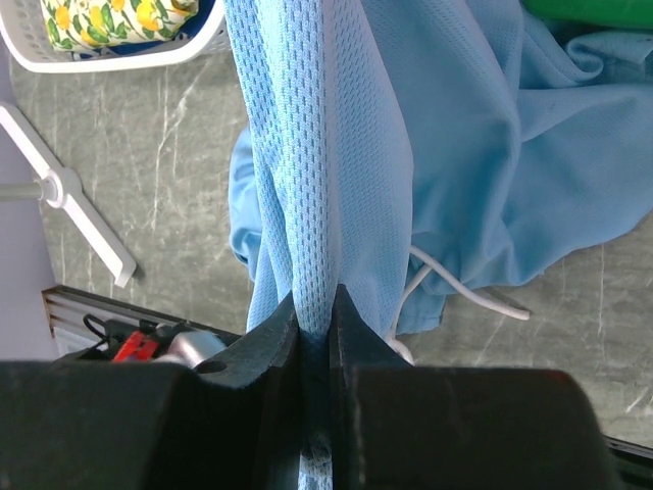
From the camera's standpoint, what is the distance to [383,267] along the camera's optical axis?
0.172 meters

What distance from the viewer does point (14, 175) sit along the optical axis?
660 millimetres

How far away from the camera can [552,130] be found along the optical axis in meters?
0.245

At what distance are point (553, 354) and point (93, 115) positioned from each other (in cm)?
59.2

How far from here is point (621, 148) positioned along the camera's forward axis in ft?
0.775

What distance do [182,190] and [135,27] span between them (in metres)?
0.176

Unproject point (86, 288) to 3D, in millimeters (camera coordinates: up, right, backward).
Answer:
(-74, -403, -645)

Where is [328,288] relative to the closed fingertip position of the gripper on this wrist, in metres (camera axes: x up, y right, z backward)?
(0.007, 0.004, 0.044)

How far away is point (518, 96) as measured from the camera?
234 mm

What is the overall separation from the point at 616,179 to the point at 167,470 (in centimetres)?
28.5

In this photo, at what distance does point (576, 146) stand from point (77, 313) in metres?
0.745

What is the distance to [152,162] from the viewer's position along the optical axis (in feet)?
1.593

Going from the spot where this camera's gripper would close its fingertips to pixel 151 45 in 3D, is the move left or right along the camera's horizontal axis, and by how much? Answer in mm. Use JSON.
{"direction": "left", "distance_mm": 165}

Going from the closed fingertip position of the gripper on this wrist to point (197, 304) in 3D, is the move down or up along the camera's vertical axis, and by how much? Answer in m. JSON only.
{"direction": "down", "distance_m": 0.059}

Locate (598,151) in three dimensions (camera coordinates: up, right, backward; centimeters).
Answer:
(5.5, 16.0, -24.1)

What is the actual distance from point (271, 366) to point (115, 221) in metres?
0.567

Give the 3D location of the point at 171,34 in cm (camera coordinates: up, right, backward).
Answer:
(18.2, -14.1, -34.6)

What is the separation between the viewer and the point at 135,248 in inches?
21.47

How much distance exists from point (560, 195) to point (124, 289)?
22.31 inches

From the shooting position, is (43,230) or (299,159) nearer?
(299,159)

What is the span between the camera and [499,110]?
0.220 m

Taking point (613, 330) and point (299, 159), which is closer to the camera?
point (299, 159)

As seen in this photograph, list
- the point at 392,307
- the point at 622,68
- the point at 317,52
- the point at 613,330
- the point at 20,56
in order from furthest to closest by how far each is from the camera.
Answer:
the point at 20,56 > the point at 613,330 > the point at 622,68 > the point at 392,307 > the point at 317,52

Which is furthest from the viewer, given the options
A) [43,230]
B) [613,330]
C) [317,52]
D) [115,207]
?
[43,230]

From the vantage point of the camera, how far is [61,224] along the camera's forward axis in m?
0.641

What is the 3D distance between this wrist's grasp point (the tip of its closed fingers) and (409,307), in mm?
189

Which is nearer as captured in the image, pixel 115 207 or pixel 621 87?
pixel 621 87
